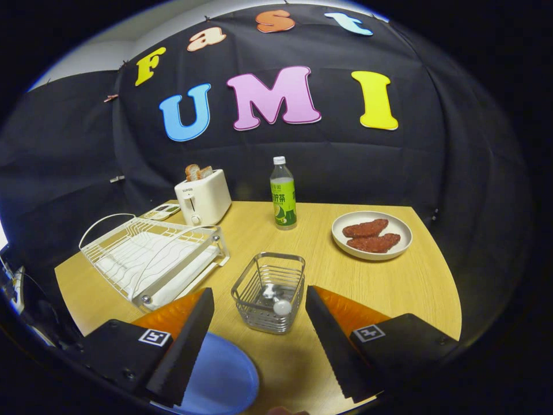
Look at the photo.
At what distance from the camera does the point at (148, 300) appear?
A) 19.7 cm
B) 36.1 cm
A)
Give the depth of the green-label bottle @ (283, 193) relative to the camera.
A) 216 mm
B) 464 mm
B)
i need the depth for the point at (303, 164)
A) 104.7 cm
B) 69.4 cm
B)
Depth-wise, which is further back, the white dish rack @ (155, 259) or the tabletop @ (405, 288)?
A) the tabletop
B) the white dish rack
B)
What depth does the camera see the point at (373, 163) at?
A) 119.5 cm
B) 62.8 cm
B)
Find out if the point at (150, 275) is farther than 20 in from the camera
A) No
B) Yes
A)
